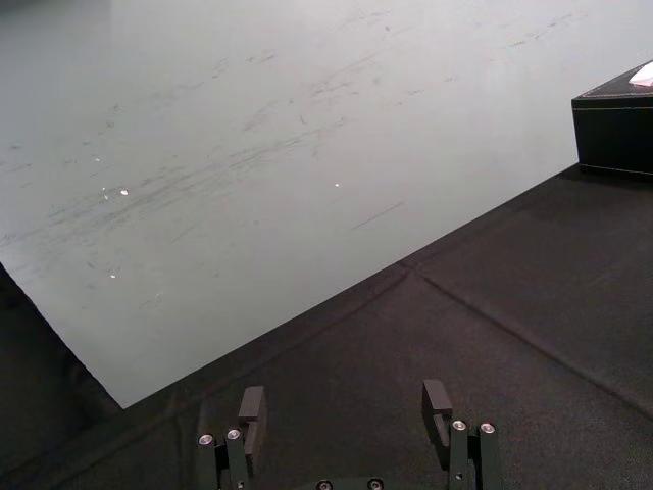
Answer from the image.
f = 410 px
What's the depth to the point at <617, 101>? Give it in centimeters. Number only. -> 45.2
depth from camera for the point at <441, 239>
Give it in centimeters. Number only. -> 59.2
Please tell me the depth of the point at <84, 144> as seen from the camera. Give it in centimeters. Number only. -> 59.2
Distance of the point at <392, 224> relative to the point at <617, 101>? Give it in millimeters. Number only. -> 401
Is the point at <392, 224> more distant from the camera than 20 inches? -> Yes.
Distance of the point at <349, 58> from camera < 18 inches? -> No.
